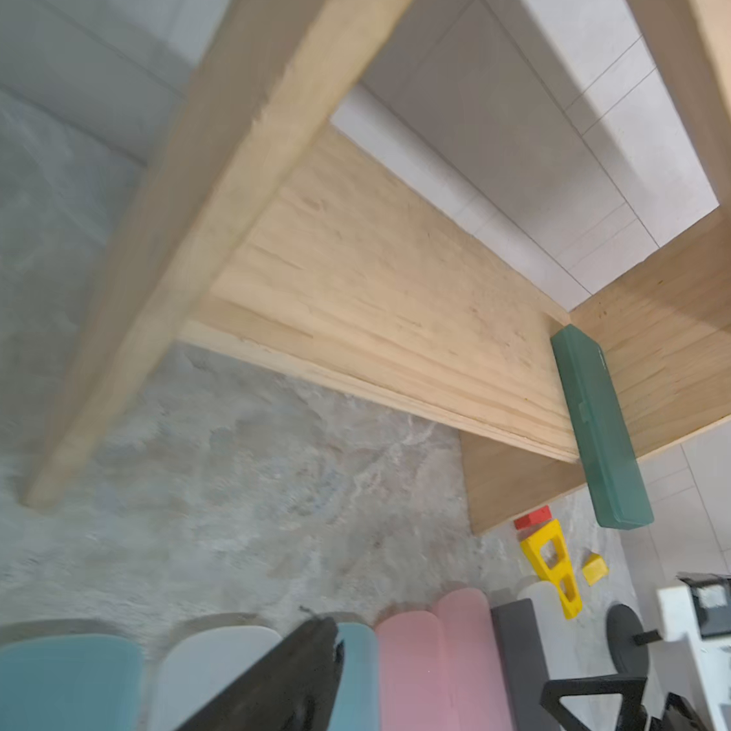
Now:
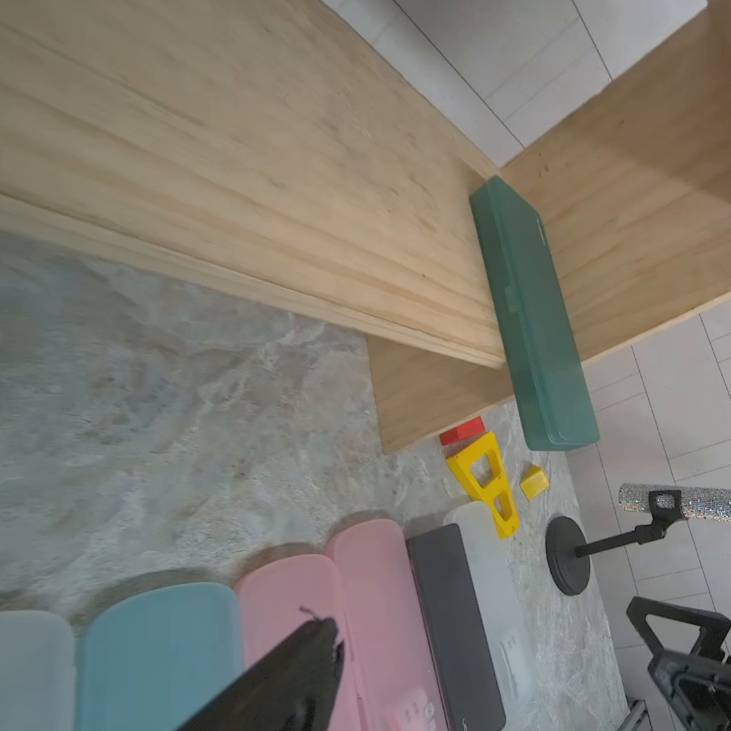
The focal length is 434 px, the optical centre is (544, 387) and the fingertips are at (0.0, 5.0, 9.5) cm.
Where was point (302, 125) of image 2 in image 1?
[459, 313]
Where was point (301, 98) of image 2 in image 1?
[458, 296]
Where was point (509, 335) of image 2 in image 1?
[582, 438]
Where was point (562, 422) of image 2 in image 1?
[625, 505]
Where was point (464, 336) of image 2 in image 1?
[551, 439]
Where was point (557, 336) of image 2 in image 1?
[618, 438]
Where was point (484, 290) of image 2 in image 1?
[562, 406]
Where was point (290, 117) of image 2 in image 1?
[453, 309]
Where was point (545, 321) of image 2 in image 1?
[609, 427]
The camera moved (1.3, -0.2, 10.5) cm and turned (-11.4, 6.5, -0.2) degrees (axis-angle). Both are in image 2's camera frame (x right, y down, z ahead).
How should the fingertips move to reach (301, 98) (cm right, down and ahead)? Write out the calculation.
Same point in image 1: (458, 296)
Lens distortion: small
With the camera's turn undone = (458, 296) rotated by (11.4, -6.5, 0.2) degrees = (398, 196)
Parallax in y = 196 - 98 = 98 px
Pixels from centre = 196 - 387 = -191 px
Depth = (focal length * move down - pixels from centre * move ahead) / parallax = (434 * (-0.2) - (-191) * 10.5) / 98 = (-86.8 - (-2005.5)) / 98 = 1918.7 / 98 = 19.6 cm
Right of the camera ≈ -11.0 cm
Down from the camera ≈ -12.2 cm
From the fingertips = (right, down, depth) - fingertips = (-11.0, -12.2, 19.6) - (0.0, 5.0, 9.5) = (-11.0, -17.2, 10.1) cm
Would the fingertips close on that exact spot? no
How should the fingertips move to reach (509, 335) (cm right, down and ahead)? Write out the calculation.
Same point in image 1: (582, 438)
Lens distortion: small
With the camera's turn undone = (582, 438) rotated by (11.4, -6.5, 0.2) degrees = (532, 351)
Parallax in x = 532 - 509 = 23 px
Pixels from centre = 532 - 544 = -12 px
Depth = (focal length * move right - pixels from centre * move ahead) / parallax = (434 * 1.3 - (-12) * 10.5) / 23 = (564.2 - (-126)) / 23 = 690.2 / 23 = 30.0 cm
Right of the camera ≈ -2.4 cm
Down from the camera ≈ -3.4 cm
From the fingertips = (right, down, depth) - fingertips = (-2.4, -3.4, 30.0) - (0.0, 5.0, 9.5) = (-2.4, -8.4, 20.5) cm
Would the fingertips close on that exact spot? no
